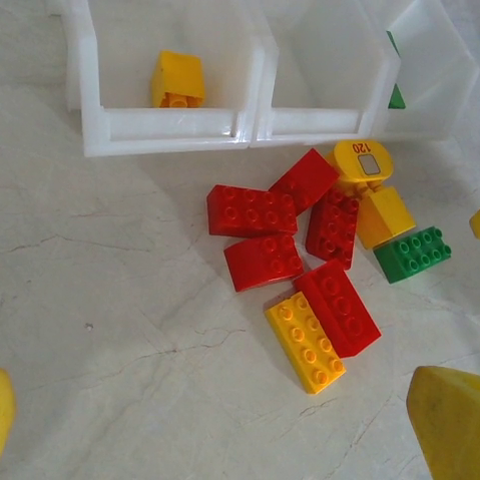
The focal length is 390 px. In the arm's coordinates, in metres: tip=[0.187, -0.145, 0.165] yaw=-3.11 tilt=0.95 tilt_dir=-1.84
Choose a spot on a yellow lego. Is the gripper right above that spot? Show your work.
Yellow lego: pixel (318, 365)
Spot straight below the gripper: (107, 409)
Offset right in the image ≈ 0.137 m
Offset up in the image ≈ 0.028 m
Image right, in the arm's axes = (cos(yaw), sin(yaw)) = (cos(-3.11), sin(-3.11)) = (-1.000, -0.032)
Image up, in the arm's axes = (-sin(yaw), cos(yaw)) = (0.032, -1.000)
Move = offset right · image right + offset up · image up = 0.137 · (-1.000, -0.032) + 0.028 · (0.032, -1.000) = (-0.136, -0.032) m
Target = tip + move = (0.187, -0.145) + (-0.136, -0.032) = (0.051, -0.177) m
Distance to move = √((-0.136)² + (-0.032)²) = 0.140 m
Lined up (within 0.02 m)? 0.140 ≥ 0.02, so no
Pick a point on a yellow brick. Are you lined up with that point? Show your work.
Yellow brick: pixel (385, 218)
Spot straight below the gripper: (107, 409)
Offset right in the image ≈ 0.198 m
Offset up in the image ≈ 0.139 m
Image right, in the arm's axes = (cos(yaw), sin(yaw)) = (cos(-3.11), sin(-3.11)) = (-1.000, -0.032)
Image up, in the arm's axes = (-sin(yaw), cos(yaw)) = (0.032, -1.000)
Move = offset right · image right + offset up · image up = 0.198 · (-1.000, -0.032) + 0.139 · (0.032, -1.000) = (-0.194, -0.145) m
Target = tip + move = (0.187, -0.145) + (-0.194, -0.145) = (-0.007, -0.290) m
Distance to move = √((-0.194)² + (-0.145)²) = 0.242 m
Lined up (within 0.02 m)? 0.242 ≥ 0.02, so no
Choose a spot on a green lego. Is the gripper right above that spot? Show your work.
Green lego: pixel (405, 257)
Spot straight below the gripper: (107, 409)
Offset right in the image ≈ 0.226 m
Offset up in the image ≈ 0.114 m
Image right, in the arm's axes = (cos(yaw), sin(yaw)) = (cos(-3.11), sin(-3.11)) = (-1.000, -0.032)
Image up, in the arm's axes = (-sin(yaw), cos(yaw)) = (0.032, -1.000)
Move = offset right · image right + offset up · image up = 0.226 · (-1.000, -0.032) + 0.114 · (0.032, -1.000) = (-0.222, -0.121) m
Target = tip + move = (0.187, -0.145) + (-0.222, -0.121) = (-0.035, -0.266) m
Distance to move = √((-0.222)² + (-0.121)²) = 0.253 m
Lined up (within 0.02 m)? 0.253 ≥ 0.02, so no
